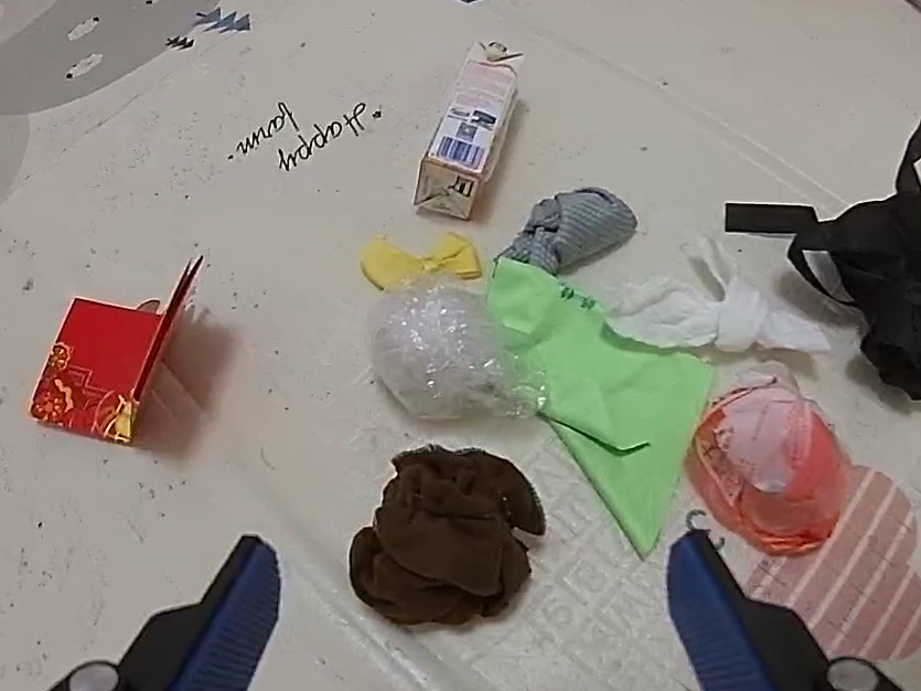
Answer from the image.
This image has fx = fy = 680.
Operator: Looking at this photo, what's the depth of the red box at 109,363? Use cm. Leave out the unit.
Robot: 37
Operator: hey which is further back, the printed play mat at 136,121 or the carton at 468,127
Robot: printed play mat
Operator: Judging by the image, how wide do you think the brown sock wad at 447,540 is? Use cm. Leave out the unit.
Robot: 7
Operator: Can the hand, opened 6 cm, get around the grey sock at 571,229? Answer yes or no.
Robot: Yes
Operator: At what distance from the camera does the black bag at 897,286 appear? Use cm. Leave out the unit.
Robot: 32
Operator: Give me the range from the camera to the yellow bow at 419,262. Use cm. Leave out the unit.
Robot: 40
